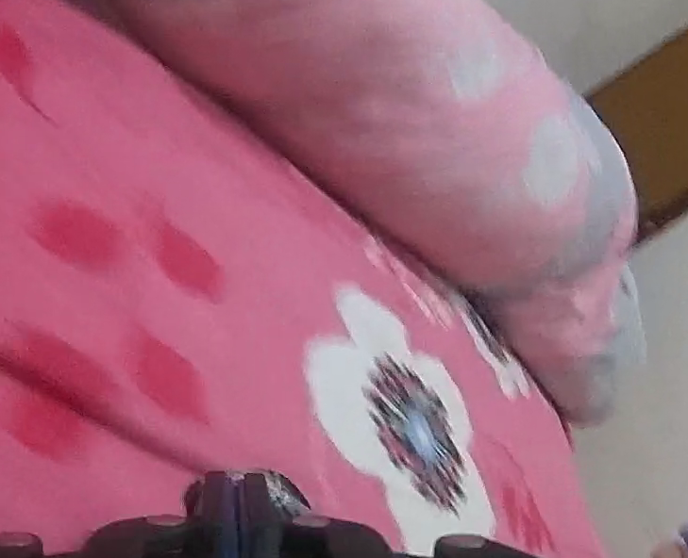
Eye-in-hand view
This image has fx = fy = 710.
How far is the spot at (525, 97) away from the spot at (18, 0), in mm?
~483 millimeters.
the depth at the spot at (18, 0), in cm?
~35.9 centimeters.
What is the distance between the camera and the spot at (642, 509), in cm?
~162.2 centimeters.
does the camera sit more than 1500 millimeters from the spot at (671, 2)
Yep.
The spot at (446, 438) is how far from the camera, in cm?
~55.5 centimeters.
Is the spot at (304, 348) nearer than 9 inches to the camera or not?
Nope.
